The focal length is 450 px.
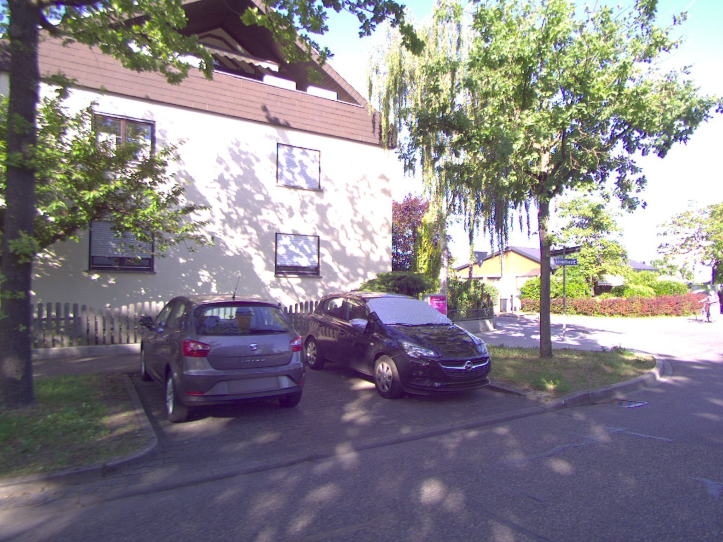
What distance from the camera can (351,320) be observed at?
7158 millimetres

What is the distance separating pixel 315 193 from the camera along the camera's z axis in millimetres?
15030

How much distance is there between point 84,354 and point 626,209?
35.0 feet

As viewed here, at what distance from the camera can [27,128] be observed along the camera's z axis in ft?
16.4

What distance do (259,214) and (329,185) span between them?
2725mm

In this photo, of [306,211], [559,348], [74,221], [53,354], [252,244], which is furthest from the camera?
[306,211]

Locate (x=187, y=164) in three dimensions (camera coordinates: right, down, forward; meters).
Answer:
(-5.01, -2.93, 12.82)

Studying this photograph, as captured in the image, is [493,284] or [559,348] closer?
[559,348]

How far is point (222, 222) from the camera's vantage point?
13362 mm

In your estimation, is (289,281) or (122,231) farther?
(289,281)

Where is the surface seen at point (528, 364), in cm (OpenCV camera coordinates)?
(308, 166, 852)

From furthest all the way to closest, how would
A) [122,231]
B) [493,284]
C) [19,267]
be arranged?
[493,284]
[122,231]
[19,267]

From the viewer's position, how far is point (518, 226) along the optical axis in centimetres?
1462

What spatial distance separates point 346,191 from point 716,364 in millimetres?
10874

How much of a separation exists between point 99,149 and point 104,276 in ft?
10.5

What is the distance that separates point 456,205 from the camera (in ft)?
51.9

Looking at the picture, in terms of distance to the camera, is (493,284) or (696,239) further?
(696,239)

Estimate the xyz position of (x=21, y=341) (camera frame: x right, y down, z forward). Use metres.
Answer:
(-3.87, 0.77, 5.00)

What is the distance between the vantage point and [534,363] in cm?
859

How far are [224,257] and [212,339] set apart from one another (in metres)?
8.77

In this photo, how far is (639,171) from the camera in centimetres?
1061

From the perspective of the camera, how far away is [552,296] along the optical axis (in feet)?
97.9

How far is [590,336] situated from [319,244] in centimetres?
891
